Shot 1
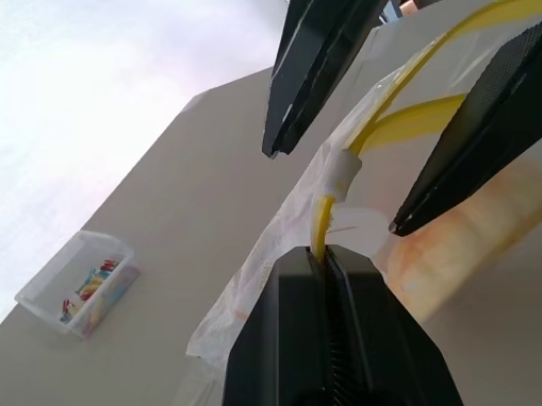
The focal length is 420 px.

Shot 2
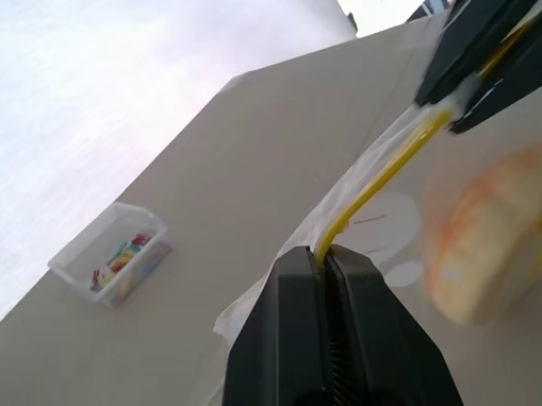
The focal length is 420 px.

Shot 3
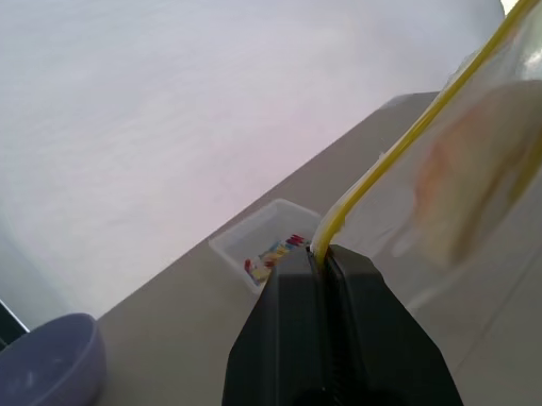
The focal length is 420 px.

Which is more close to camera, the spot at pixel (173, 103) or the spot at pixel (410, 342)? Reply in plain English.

The spot at pixel (410, 342), it seems.

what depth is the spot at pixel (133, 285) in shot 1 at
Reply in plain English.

The camera is 439 mm from the spot at pixel (133, 285) in shot 1.

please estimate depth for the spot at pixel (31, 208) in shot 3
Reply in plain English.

The spot at pixel (31, 208) in shot 3 sits about 683 mm away.

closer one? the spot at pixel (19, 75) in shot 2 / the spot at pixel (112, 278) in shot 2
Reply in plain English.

The spot at pixel (112, 278) in shot 2.

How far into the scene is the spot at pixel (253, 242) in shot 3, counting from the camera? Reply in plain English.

The spot at pixel (253, 242) in shot 3 sits about 500 mm away.

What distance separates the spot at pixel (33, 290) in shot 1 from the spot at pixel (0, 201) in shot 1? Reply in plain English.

Estimated: 343 mm.

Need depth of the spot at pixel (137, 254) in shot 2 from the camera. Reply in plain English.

Close to 423 mm.

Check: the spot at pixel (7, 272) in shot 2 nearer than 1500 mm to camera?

Yes.

